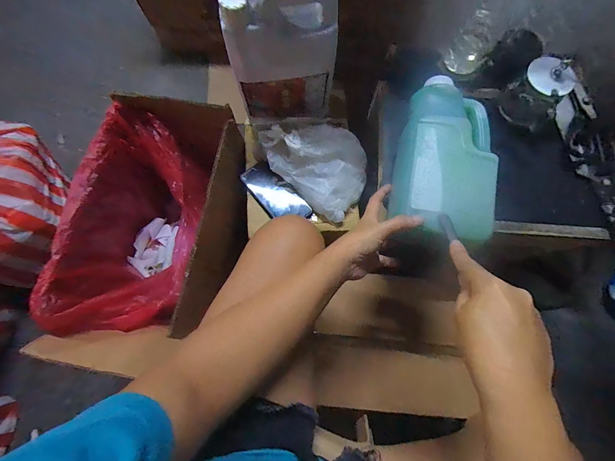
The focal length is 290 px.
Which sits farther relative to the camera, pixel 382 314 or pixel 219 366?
pixel 382 314

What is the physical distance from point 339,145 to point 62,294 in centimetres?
58.1

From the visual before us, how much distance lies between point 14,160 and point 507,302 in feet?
3.46

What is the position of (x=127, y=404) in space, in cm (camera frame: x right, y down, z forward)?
(-13.4, 13.0, 21.9)

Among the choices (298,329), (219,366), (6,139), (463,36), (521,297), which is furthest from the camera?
(6,139)

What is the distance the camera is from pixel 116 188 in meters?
0.61

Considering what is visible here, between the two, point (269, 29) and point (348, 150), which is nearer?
point (269, 29)

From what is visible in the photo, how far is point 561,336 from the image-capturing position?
1.01 m

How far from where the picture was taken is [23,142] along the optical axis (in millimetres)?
768

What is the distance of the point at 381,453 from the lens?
0.40 metres

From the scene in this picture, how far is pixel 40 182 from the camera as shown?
2.323 ft

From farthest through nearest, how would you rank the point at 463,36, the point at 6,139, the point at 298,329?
the point at 6,139 > the point at 463,36 > the point at 298,329

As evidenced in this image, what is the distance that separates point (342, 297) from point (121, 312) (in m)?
0.44

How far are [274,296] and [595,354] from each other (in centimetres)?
120.1

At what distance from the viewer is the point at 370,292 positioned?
60.4cm

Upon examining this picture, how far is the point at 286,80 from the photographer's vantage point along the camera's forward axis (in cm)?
52.5

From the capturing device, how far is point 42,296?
493 millimetres

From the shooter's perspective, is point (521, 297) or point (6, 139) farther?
point (6, 139)

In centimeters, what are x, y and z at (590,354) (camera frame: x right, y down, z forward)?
(92.5, 40.5, 96.1)

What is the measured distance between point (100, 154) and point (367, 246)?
0.53m

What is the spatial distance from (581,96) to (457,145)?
343 millimetres

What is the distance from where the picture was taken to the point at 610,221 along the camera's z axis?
0.45 metres

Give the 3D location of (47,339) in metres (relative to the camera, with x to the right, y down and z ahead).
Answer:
(-0.451, 0.190, 0.509)
